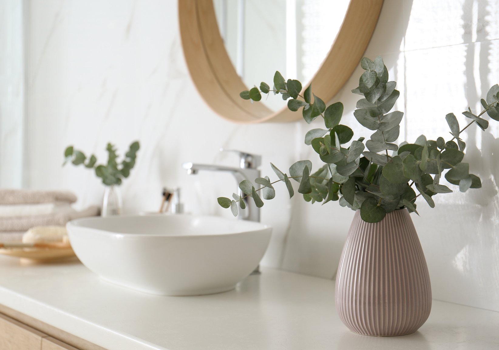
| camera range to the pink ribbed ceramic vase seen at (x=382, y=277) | 122 cm |
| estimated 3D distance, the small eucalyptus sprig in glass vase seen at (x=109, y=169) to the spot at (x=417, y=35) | 98 cm |
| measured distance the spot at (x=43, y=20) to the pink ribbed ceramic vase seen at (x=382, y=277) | 183 cm |
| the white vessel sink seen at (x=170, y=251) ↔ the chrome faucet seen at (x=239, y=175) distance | 34 cm |
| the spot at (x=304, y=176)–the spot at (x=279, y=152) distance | 50 cm |
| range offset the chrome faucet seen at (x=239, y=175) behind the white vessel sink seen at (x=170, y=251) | 28 cm |
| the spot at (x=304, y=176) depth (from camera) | 123 cm |
